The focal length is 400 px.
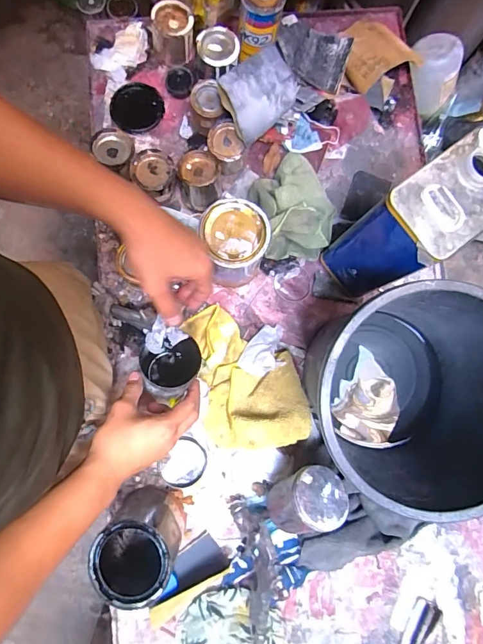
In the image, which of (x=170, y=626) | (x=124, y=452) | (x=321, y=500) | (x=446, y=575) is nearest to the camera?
(x=124, y=452)

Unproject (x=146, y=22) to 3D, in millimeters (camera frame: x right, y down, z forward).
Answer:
(-184, -576, 743)

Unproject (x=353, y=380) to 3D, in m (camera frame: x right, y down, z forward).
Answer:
(0.193, 0.101, 0.708)

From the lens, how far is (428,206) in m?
0.487

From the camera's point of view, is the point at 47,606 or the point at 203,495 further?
the point at 47,606

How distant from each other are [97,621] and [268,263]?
1.250 meters

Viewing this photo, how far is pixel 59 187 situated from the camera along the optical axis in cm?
35.3

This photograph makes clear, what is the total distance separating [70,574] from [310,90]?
58.94 inches

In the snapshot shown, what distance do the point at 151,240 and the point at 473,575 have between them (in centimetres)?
74.8

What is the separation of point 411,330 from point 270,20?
56.9 cm

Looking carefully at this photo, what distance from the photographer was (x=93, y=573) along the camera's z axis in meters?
0.499

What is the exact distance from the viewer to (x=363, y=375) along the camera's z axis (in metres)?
0.704

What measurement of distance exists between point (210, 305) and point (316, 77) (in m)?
0.473

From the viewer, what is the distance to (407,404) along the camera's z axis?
69.0 centimetres

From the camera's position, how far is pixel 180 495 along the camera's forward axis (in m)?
0.641

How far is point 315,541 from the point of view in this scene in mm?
620

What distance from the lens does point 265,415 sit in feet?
2.052

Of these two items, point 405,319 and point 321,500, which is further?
point 405,319

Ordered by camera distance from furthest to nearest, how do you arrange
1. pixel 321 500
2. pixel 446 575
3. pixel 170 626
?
1. pixel 446 575
2. pixel 170 626
3. pixel 321 500

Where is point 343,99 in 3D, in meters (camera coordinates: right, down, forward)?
(0.183, -0.403, 0.724)

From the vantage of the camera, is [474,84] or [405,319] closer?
[405,319]

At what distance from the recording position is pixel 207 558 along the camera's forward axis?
2.094ft

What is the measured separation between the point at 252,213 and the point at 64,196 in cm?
29.7
